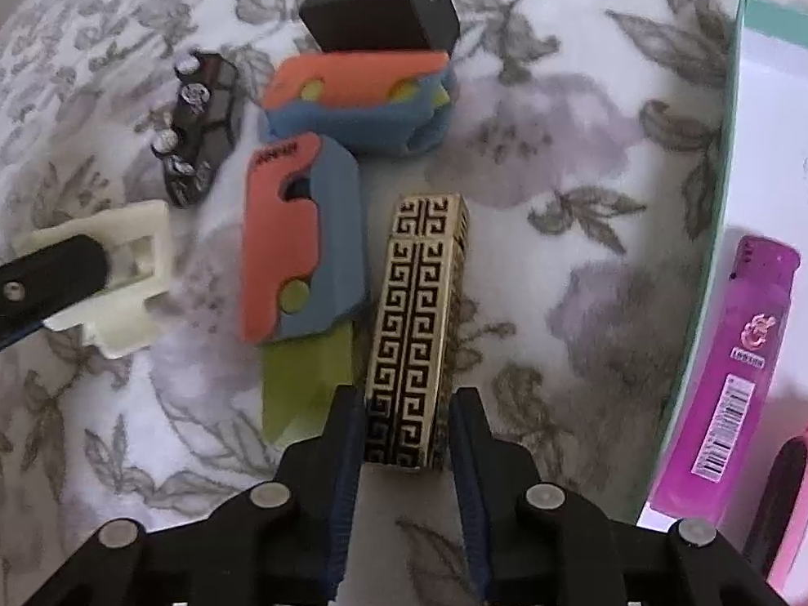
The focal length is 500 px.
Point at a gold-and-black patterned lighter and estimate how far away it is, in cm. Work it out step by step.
Position in the image: (412, 358)
Edge pixels: (400, 466), (430, 194)
Size in the image = sqrt((430 - 400)^2 + (466 - 194)^2) = 274 px
Actual size ≈ 7.8 cm
Distance from the camera = focal length * actual size / size in the image = 500 * 7.8 / 274 = 14.2 cm
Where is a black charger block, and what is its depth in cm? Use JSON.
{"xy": [398, 5], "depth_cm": 15.8}
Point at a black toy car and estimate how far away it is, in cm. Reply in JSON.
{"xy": [198, 130], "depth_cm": 17.8}
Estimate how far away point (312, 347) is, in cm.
14.1
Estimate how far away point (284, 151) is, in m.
0.16
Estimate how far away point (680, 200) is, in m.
0.14
